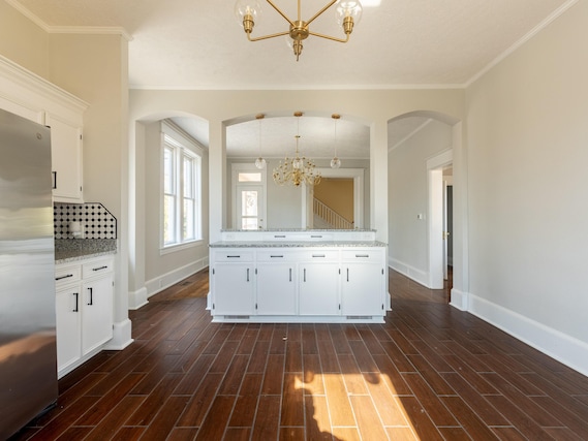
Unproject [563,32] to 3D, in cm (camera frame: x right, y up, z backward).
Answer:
(236, 165, -243)

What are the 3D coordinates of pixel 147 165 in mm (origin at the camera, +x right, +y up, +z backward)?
(-2279, 852, -4399)

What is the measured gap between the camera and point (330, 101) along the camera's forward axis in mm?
3795

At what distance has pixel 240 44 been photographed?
2.94m

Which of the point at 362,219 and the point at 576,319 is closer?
the point at 576,319

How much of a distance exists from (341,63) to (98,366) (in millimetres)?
3882

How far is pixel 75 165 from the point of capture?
8.69 feet

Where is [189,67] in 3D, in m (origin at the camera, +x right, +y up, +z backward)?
(-1.24, 1.83, -3.37)

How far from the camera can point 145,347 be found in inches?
109

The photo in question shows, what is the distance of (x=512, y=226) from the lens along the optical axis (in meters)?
3.05

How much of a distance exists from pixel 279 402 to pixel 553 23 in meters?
3.96

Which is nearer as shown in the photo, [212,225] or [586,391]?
[586,391]

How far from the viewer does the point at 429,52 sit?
3050 millimetres

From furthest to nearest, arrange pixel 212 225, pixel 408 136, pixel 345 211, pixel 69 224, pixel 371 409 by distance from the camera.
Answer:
pixel 345 211, pixel 408 136, pixel 212 225, pixel 69 224, pixel 371 409

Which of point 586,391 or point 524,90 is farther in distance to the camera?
point 524,90

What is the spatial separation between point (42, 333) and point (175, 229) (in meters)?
4.01

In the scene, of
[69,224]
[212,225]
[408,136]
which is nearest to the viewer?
[69,224]

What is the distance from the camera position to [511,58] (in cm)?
302

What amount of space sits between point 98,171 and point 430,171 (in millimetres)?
4917

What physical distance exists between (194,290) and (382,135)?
391cm

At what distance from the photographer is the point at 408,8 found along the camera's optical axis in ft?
7.95

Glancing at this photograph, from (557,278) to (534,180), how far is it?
0.95m

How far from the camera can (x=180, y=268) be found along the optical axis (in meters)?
5.63
